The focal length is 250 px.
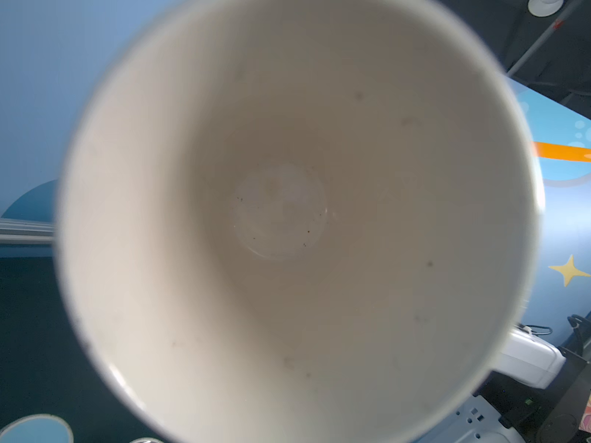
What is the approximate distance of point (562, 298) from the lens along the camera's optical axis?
605 mm

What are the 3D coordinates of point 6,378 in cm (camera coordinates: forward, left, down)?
(27.6, 37.5, 18.8)

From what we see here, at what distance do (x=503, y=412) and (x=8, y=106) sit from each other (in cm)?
81.4

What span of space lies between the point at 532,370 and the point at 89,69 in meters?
0.759

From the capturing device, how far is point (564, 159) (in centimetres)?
64.0

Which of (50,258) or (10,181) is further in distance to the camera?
(50,258)

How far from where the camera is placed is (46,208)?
448 mm

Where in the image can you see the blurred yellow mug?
(296, 215)

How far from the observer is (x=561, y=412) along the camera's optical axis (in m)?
0.315

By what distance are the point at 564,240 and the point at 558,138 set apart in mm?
224

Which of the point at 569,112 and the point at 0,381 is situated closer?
the point at 0,381

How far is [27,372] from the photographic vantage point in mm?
296

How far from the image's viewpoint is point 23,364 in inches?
11.77

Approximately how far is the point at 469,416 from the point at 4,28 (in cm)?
79.8

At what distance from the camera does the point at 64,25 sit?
0.353m

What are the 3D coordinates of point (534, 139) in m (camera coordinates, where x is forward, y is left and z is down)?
(0.654, -0.563, -0.179)

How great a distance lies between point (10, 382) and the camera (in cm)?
27.5

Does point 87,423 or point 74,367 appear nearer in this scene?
point 87,423
